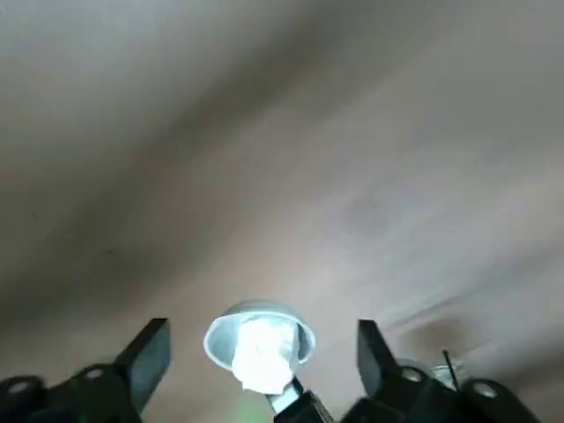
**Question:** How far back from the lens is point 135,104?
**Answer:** Around 30.6 cm.

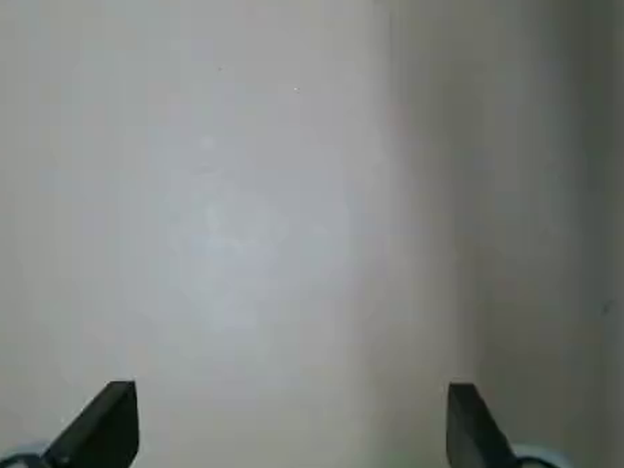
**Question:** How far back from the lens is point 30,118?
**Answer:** Around 57.3 cm.

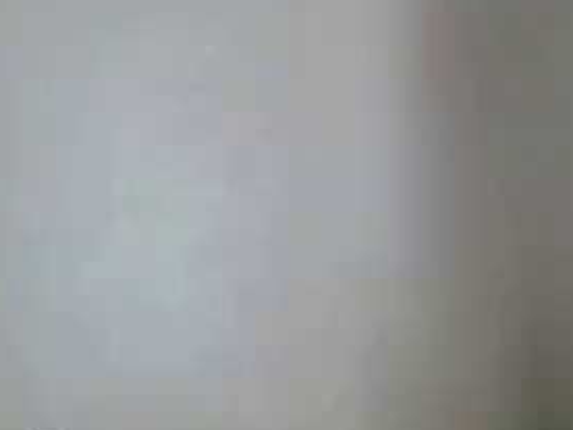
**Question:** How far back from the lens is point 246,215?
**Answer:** Around 63.4 cm.

